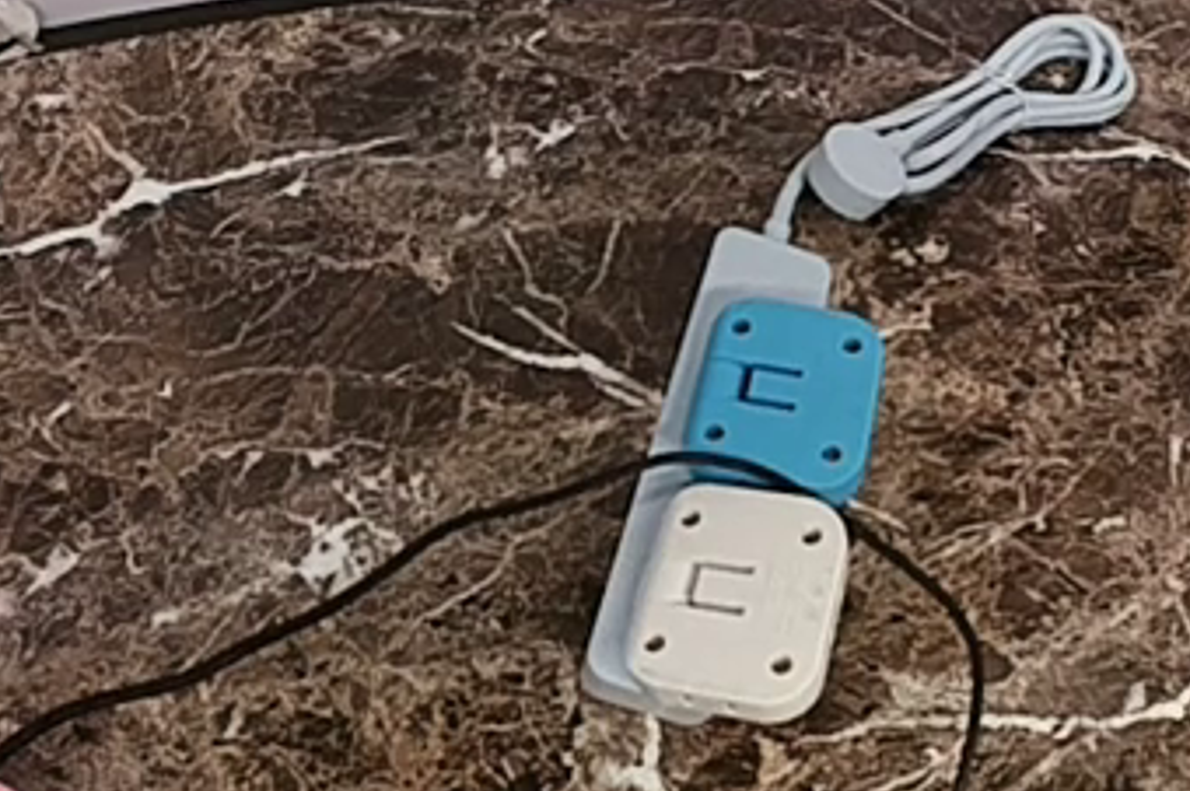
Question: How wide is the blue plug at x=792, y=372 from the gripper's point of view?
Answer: approx. 5.6 centimetres

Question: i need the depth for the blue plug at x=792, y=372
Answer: approx. 37.5 centimetres

